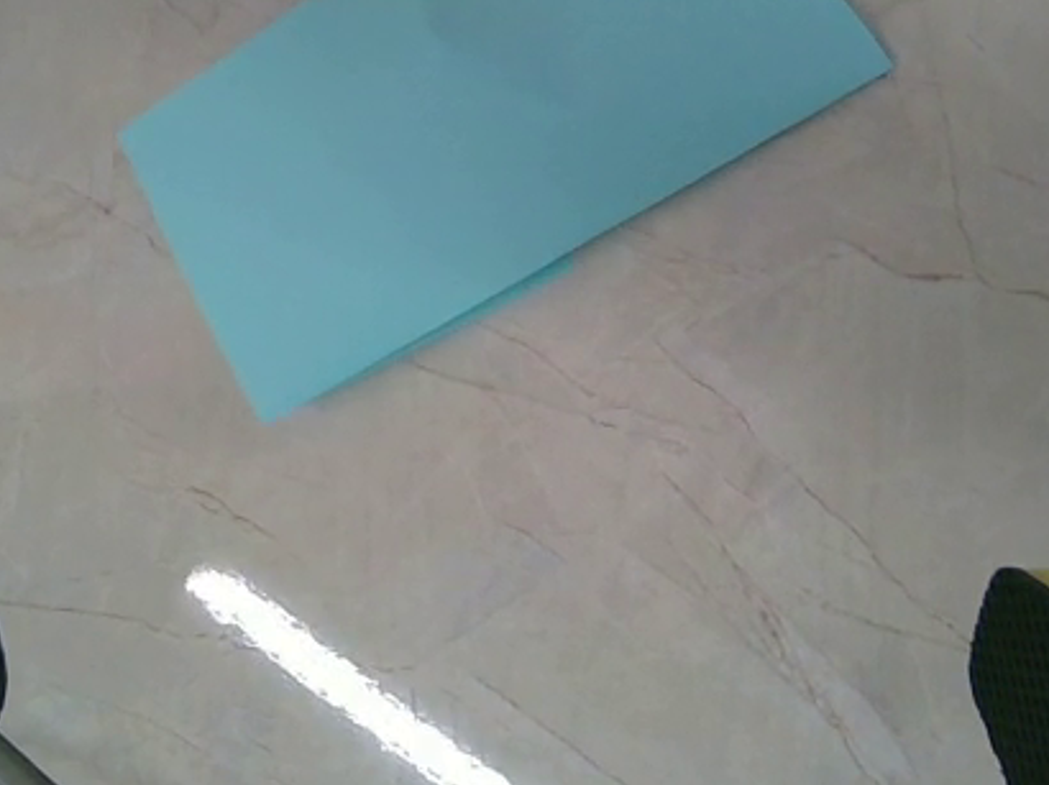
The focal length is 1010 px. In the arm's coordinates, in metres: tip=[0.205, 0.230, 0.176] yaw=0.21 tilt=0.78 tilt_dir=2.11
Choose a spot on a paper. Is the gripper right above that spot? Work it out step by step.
Paper: pixel (518, 77)
Going straight down, the gripper lands at: (688, 563)
Error right in the picture: about -0.040 m
Error up in the picture: about 0.133 m
Picture right, in the arm's axes = (cos(yaw), sin(yaw)) = (cos(0.21), sin(0.21)) = (0.978, 0.208)
Picture up, in the arm's axes = (-sin(yaw), cos(yaw)) = (-0.208, 0.978)
Move = error right * picture right + error up * picture up = -0.040 * (0.978, 0.208) + 0.133 * (-0.208, 0.978) = (-0.067, 0.122) m
Target = tip + move = (0.205, 0.230) + (-0.067, 0.122) = (0.138, 0.352) m
Distance to move = sqrt((-0.067)^2 + 0.122^2) = 0.139 m
Lined up (within 0.02 m)? 0.139 >= 0.02, so no
